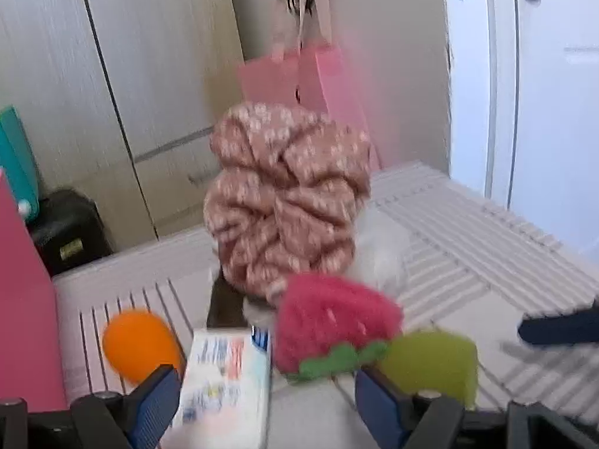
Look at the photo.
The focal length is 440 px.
**Would a left-to-right scan of this photo reach the orange sponge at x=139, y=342 before the floral pink scrunchie?
A: yes B: no**
A

**From the camera's view, does putting your hand on the right side of the orange sponge and pushing move the orange sponge toward the floral pink scrunchie?
A: yes B: no**
B

**If you index the photo as a matrix with rows counted from the top, does the floral pink scrunchie sit in an earlier row than the white tissue pack?
A: no B: yes**
B

**Discarding the one that sits lower in the picture, which of the floral pink scrunchie or the white tissue pack is kept?
A: the floral pink scrunchie B: the white tissue pack**
A

